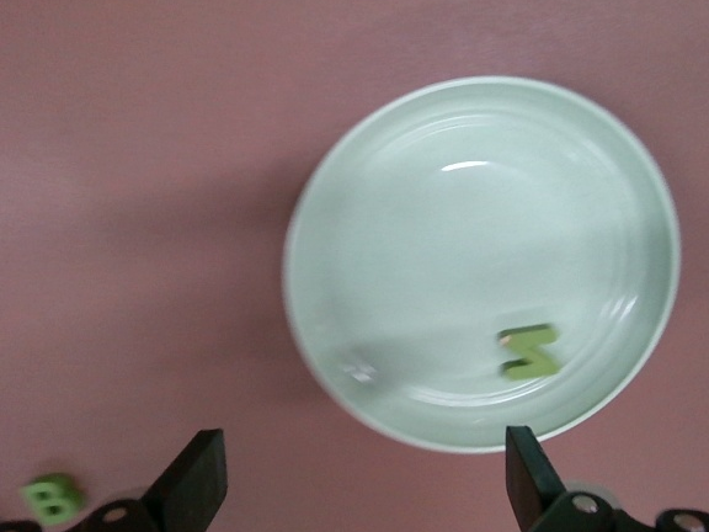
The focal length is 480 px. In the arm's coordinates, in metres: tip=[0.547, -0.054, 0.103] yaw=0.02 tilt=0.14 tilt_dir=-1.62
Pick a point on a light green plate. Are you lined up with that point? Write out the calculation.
Light green plate: pixel (490, 209)
Going straight down, the gripper lands at: (377, 320)
Gap right in the image ≈ 0.061 m
Gap up in the image ≈ 0.062 m
Image right, in the arm's axes = (cos(yaw), sin(yaw)) = (cos(0.02), sin(0.02)) = (1.000, 0.020)
Image up, in the arm's axes = (-sin(yaw), cos(yaw)) = (-0.020, 1.000)
Move = gap right × image right + gap up × image up = 0.061 × (1.000, 0.020) + 0.062 × (-0.020, 1.000) = (0.060, 0.063) m
Target = tip + move = (0.547, -0.054) + (0.060, 0.063) = (0.607, 0.009) m
Distance to move = √(0.060² + 0.063²) = 0.087 m
Lined up (within 0.02 m)? 0.087 ≥ 0.02, so no
